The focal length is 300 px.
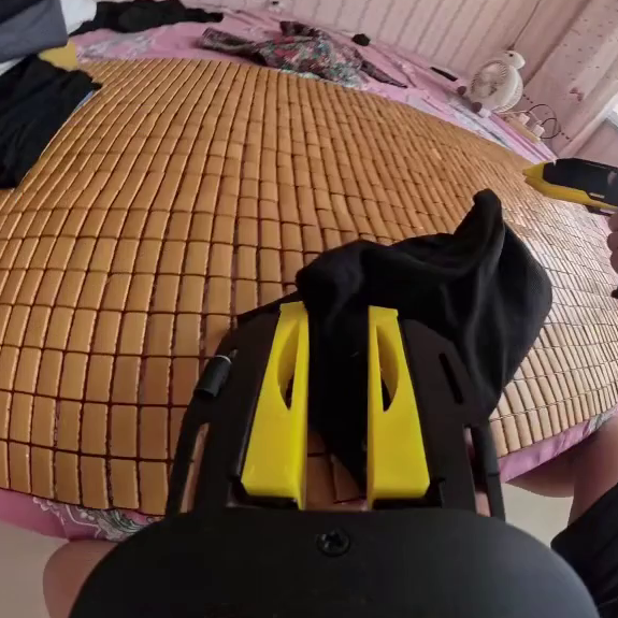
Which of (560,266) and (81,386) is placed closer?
(81,386)

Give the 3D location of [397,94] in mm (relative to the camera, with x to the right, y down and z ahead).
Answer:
(262, -687, 788)

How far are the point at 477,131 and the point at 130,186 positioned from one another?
1.073m

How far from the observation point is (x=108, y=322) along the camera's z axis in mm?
248

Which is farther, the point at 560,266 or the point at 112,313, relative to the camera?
the point at 560,266

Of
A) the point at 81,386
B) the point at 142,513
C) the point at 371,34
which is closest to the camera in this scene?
the point at 142,513

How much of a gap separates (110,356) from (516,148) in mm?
1355

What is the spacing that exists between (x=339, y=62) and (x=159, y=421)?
3.137ft

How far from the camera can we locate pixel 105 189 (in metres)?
0.323

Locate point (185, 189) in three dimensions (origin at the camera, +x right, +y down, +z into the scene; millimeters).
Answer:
(-160, -148, 352)

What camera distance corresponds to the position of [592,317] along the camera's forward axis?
18.13 inches

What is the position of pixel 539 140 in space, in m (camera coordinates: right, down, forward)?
(1.128, -0.855, 1.080)

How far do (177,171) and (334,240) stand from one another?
0.234 metres

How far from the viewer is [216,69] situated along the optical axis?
583 millimetres

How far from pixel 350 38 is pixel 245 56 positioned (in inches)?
37.91

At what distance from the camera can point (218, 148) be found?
16.13 inches

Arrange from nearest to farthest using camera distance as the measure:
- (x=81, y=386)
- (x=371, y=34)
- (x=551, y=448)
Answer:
(x=81, y=386)
(x=551, y=448)
(x=371, y=34)

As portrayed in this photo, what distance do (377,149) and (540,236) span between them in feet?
1.407

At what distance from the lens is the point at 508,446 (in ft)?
0.893

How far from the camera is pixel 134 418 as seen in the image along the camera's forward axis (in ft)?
0.706

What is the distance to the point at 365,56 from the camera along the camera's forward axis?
0.988 m

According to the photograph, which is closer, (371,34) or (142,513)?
(142,513)

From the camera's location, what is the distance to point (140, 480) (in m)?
0.193
